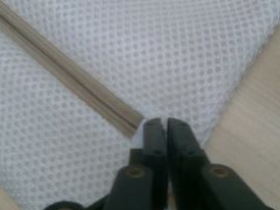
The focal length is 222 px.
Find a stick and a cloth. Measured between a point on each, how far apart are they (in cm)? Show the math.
Stick: pixel (61, 68), depth ≈ 10.3 cm
Cloth: pixel (158, 52), depth ≈ 9.8 cm
Difference across the image ≈ 4.5 cm
Depth difference = 10.3 - 9.8 = 0.5 cm
Total distance = √(difference across the image² + depth difference²) = √(4.5² + 0.5²) = 4.5 cm
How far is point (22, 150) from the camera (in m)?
0.098
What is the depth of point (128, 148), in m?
0.094
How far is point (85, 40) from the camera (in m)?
0.102
